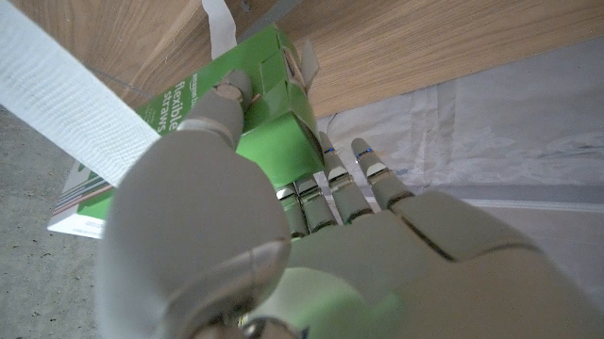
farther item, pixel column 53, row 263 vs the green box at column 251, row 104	Pixel column 53, row 263.
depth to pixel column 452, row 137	342 millimetres.
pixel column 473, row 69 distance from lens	341 millimetres.
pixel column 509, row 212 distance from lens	273 millimetres.
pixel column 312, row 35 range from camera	318 millimetres.
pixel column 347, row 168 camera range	450 millimetres.
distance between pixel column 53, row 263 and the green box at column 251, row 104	802 millimetres.
